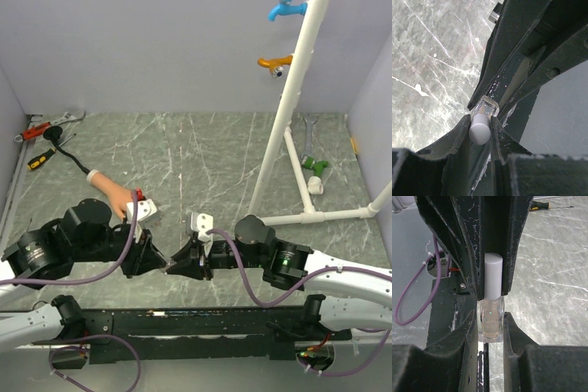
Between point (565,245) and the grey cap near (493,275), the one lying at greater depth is point (565,245).
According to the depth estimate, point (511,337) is 8.9cm from the camera.
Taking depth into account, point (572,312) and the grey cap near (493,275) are 30.3cm apart.
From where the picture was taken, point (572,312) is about 36.0cm away.
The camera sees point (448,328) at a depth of 37.7cm.
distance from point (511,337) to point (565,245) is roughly 43.3cm
